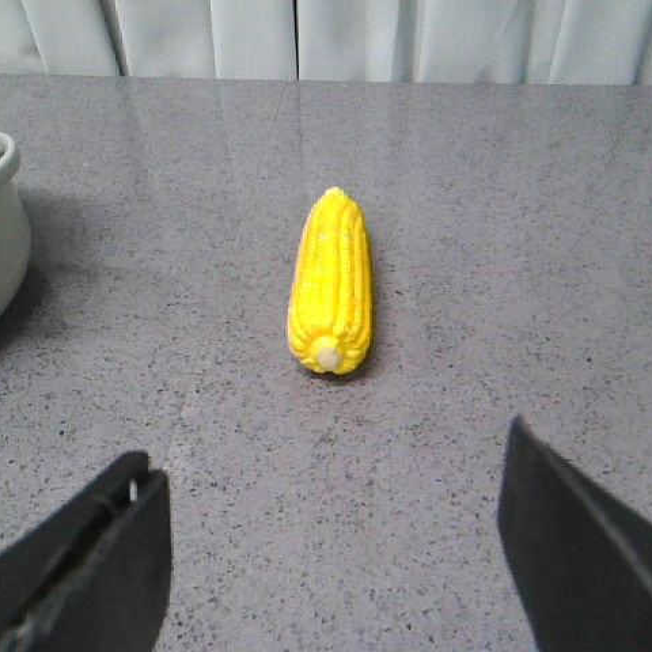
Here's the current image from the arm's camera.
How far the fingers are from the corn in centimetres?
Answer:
27.8 cm.
